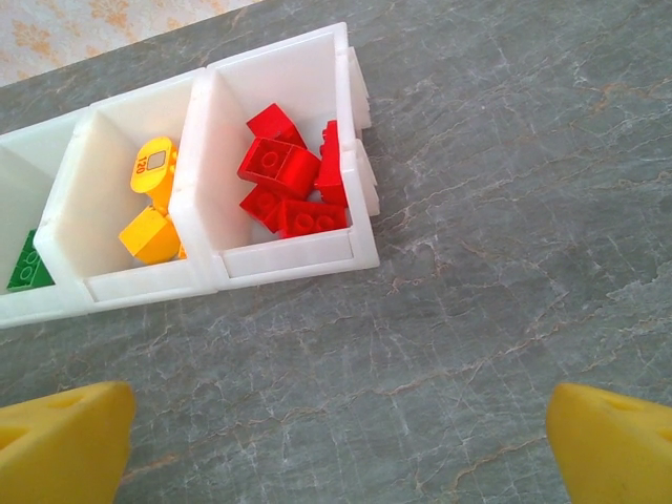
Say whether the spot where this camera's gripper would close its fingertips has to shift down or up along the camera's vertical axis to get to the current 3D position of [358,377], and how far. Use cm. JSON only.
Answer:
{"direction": "down", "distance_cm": 4.8}

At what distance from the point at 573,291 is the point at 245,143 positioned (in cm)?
27.2

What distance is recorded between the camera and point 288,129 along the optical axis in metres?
0.338

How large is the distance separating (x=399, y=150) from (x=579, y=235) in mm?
148

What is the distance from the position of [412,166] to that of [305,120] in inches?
4.39

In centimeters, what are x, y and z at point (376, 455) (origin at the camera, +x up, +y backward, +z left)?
(-12.2, -24.1, -2.1)

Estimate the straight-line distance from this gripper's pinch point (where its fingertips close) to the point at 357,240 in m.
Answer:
0.172

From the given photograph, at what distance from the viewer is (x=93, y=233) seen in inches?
13.09

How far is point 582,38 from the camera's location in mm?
331

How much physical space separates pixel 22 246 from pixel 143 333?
17.6 cm

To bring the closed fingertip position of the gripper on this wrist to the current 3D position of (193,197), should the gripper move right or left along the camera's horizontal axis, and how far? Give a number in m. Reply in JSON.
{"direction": "left", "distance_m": 0.098}

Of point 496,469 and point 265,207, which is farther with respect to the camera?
point 265,207

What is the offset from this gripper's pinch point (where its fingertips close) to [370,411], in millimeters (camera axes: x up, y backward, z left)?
(-66, -160, -18)

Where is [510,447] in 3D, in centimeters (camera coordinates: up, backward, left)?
(-10.9, -22.2, -9.3)

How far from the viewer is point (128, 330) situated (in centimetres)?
34.1

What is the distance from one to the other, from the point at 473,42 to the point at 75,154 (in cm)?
35.8

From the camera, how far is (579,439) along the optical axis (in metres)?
0.082

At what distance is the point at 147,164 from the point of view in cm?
37.4

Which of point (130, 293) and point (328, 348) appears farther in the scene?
point (130, 293)

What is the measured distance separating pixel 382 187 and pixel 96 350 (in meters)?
0.275

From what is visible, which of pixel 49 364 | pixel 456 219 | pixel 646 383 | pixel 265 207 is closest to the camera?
pixel 646 383

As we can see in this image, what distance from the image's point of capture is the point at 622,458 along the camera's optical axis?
7.0 centimetres

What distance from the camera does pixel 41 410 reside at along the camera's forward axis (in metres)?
0.075

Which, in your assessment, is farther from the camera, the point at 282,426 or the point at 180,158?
the point at 180,158

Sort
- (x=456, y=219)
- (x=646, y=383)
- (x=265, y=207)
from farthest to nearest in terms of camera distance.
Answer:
(x=265, y=207) → (x=456, y=219) → (x=646, y=383)

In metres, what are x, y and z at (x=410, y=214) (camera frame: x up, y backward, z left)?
(0.025, -0.307, -0.052)

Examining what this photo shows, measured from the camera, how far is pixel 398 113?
355 mm
